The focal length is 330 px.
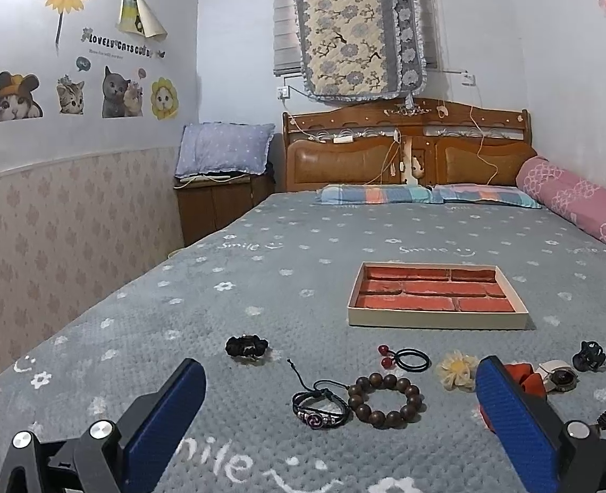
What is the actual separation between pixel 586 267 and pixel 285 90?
7.127 feet

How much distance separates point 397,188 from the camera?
174.6 cm

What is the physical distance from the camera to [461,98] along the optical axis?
195.7cm

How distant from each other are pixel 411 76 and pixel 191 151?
155.7 centimetres

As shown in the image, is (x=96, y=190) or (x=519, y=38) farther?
(x=519, y=38)

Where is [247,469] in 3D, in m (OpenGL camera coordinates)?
(-0.063, -0.223, -0.275)

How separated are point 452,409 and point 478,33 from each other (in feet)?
8.303

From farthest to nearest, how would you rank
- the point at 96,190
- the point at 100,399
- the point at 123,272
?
the point at 123,272 → the point at 96,190 → the point at 100,399

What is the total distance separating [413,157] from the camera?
6.640 ft

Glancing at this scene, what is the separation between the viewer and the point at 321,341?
0.518 m

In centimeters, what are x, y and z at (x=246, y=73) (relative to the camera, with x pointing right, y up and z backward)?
(-45.9, 132.1, -225.8)

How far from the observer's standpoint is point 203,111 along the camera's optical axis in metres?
2.401

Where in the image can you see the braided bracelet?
[320,404]

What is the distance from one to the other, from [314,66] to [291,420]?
2.213 metres

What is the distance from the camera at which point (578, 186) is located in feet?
4.086

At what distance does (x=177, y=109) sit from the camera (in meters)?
2.132

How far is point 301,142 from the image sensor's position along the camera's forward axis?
2.231m
